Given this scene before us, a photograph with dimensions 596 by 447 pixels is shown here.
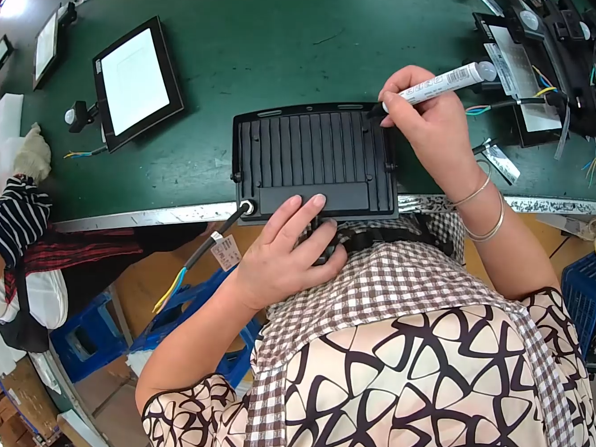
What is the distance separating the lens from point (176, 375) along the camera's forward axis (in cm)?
26.9

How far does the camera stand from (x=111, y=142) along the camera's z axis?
1.013 ft

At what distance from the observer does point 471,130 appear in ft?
0.936

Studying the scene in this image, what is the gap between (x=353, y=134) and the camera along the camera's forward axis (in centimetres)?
28.6

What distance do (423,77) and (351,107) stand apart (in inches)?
4.27

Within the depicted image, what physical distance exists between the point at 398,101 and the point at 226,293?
10.61 inches

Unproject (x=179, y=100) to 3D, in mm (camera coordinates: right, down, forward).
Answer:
(-151, -161, 303)

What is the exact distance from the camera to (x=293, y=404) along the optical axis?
0.149 metres

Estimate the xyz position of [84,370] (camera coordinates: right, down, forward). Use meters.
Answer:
(-1.230, 0.828, 1.040)

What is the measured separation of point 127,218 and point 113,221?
0.117ft

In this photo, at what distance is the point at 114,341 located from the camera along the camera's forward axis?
4.252ft

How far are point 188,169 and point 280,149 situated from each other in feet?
0.450

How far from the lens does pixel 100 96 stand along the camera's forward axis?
0.979 ft

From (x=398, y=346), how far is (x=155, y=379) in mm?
296

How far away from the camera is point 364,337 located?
167 millimetres

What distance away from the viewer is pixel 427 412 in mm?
129

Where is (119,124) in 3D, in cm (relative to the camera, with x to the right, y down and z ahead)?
(-24.8, -14.3, 30.7)

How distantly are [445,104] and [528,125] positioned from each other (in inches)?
6.97
